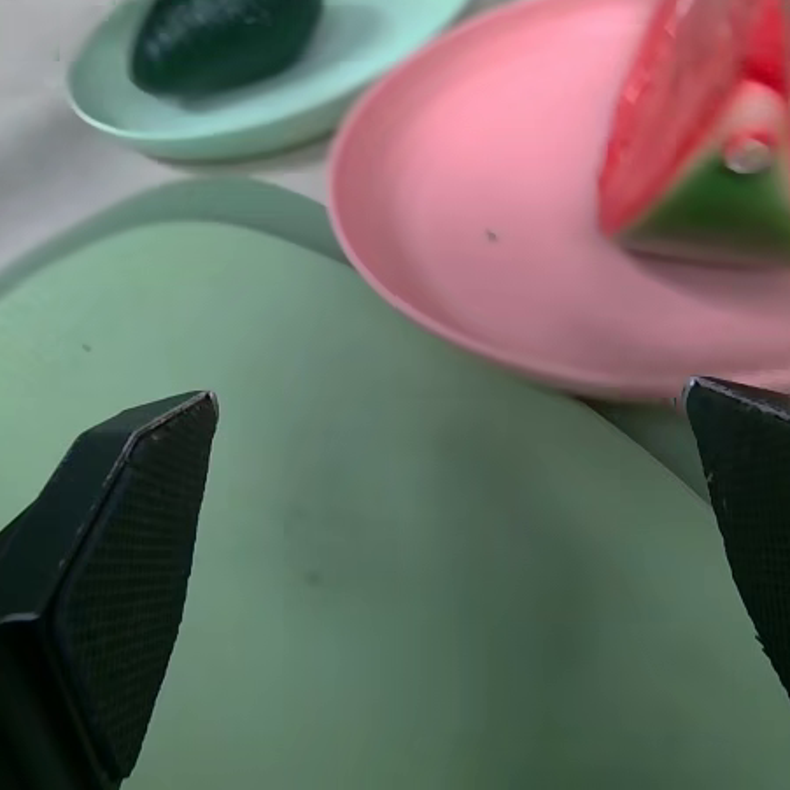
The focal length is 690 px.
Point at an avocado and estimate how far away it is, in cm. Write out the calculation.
Position in the image: (233, 18)
Opposite edges: (142, 25), (316, 25)
Span in the image = 316 - 142 = 174 px
Actual span ≈ 7.1 cm
Depth = focal length × actual span / span in the image = 690 × 7.1 / 174 = 28.2 cm
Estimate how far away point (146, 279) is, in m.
0.25
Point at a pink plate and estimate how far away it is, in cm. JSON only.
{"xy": [468, 158], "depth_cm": 23.5}
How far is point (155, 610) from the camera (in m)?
0.07
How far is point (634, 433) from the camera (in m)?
0.16
